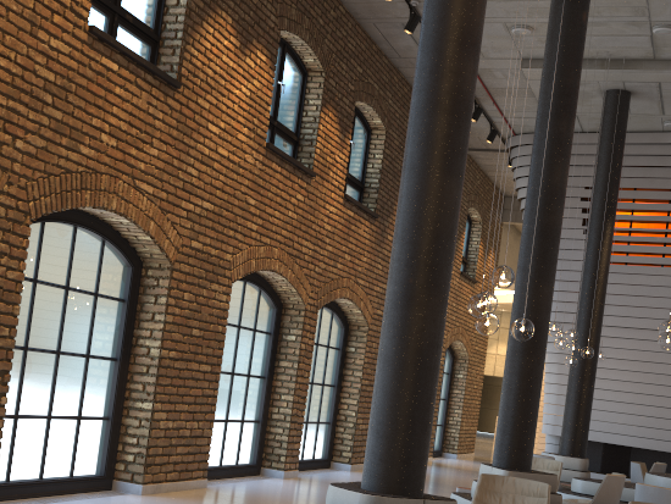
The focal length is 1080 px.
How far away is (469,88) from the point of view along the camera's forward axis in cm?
657

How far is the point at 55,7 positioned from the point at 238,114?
3.48m

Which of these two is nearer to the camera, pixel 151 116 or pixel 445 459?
pixel 151 116

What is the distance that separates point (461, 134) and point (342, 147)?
821cm

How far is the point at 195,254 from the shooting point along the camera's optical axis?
10737 millimetres

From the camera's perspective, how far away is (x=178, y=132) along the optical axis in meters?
10.2

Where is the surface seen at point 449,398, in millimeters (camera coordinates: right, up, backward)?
(2500, -3226, -23713)

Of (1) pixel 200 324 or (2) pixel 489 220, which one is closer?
(1) pixel 200 324

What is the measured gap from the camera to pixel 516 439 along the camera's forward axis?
10.4m

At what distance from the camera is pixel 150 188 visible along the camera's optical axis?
32.0 ft

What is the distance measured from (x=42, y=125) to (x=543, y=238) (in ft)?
16.3

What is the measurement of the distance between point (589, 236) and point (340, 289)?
3719 millimetres

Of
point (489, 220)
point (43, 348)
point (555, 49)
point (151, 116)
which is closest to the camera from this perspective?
point (43, 348)

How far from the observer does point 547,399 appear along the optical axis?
19246 millimetres

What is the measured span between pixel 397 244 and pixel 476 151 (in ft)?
49.7

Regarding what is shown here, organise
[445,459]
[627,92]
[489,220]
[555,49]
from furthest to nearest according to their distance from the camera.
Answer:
[489,220]
[445,459]
[627,92]
[555,49]

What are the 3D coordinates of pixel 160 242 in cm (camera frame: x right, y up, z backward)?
(-164, 9, -1001)

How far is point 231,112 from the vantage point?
37.0 feet

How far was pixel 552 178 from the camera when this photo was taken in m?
10.7

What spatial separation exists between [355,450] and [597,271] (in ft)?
14.5

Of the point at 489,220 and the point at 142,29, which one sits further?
the point at 489,220

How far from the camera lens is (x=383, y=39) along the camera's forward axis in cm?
1542

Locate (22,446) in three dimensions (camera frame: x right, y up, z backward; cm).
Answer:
(-262, -162, -875)
